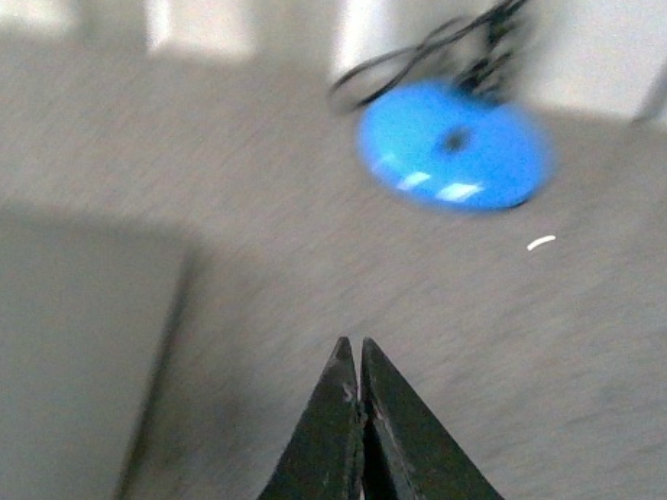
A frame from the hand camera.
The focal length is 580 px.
In this image, the depth of pixel x=174, y=483 is roughly 25.0 centimeters.
As far as I can tell, pixel x=588, y=187 is 42.4 centimeters from the camera.
Seen from the camera, pixel x=388, y=416 lies at a depth of 7.9 centimeters.
